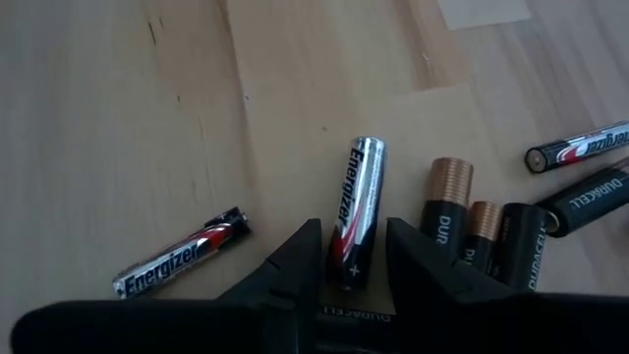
Prompt: Someone meant to say 'the left one' of the slim battery at (564, 151) and the silvery-black battery at (357, 217), as the camera sees them, but said 'the right one' by mistake. Which did they intend, the slim battery at (564, 151) or the silvery-black battery at (357, 217)?
Response: The silvery-black battery

Prompt: Treated as a south-up map, would the slim battery at (564, 151) lie to the south of the silvery-black battery at (357, 217)?
Response: Yes

Prompt: After turning this image a quarter turn clockwise, is the silvery-black battery at (357, 217) below or above the slim battery at (564, 151)?
Response: Above

